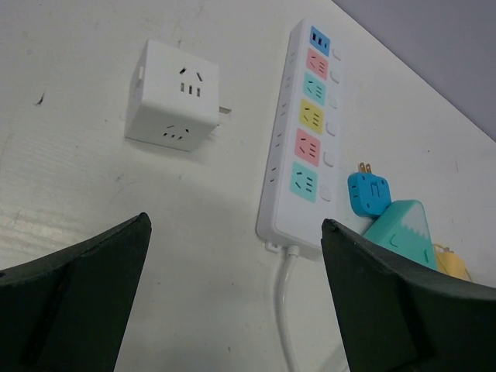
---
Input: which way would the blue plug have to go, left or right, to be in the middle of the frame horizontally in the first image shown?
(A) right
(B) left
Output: B
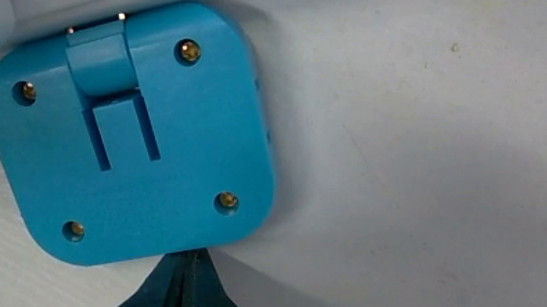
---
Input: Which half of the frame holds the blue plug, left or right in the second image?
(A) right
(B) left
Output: B
